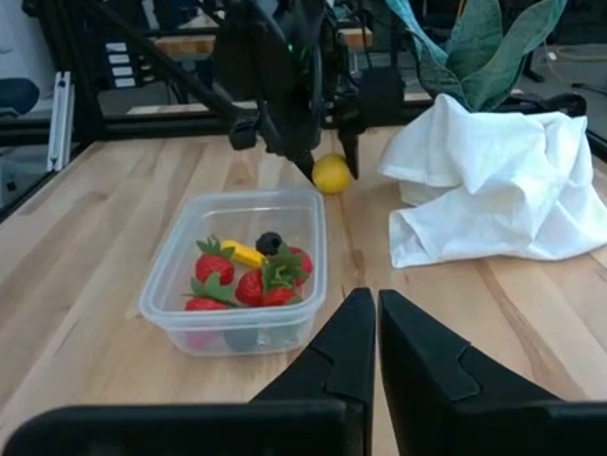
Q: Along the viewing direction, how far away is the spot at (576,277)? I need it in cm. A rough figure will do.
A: 35 centimetres.
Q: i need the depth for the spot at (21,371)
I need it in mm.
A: Its depth is about 322 millimetres.
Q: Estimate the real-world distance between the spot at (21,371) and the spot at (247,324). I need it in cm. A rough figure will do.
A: ~17 centimetres
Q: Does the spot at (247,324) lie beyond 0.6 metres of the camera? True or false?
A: False
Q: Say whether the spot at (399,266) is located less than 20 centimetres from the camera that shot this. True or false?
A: False
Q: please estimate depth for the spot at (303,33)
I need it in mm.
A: 344 millimetres, roughly.
